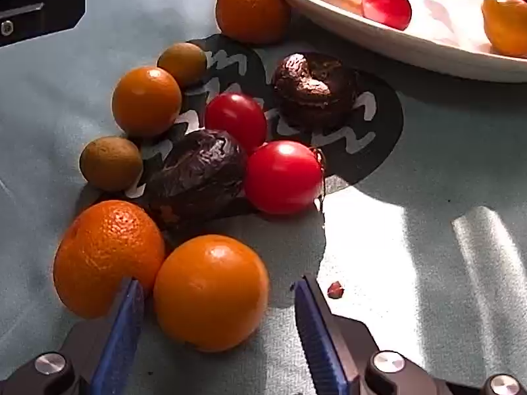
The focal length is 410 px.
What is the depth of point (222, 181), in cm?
14.9
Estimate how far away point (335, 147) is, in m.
0.185
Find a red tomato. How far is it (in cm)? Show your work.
Position in the image: (283, 171)
Edge pixels: (245, 177), (322, 177)
Span in pixels = 322 − 245 = 77 px
True span ≈ 3.0 cm
Depth = focal length × true span / span in pixels = 410 × 3.0 / 77 = 16.0 cm
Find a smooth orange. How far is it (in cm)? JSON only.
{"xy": [210, 290], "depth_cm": 12.0}
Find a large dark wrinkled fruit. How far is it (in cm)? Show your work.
Position in the image: (199, 180)
Edge pixels: (169, 152), (223, 209)
Span in pixels = √((223 − 169)² + (209 − 152)²) = 79 px
True span ≈ 3.0 cm
Depth = focal length × true span / span in pixels = 410 × 3.0 / 79 = 15.6 cm
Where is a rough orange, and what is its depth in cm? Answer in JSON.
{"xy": [112, 242], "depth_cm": 12.7}
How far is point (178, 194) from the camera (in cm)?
14.5
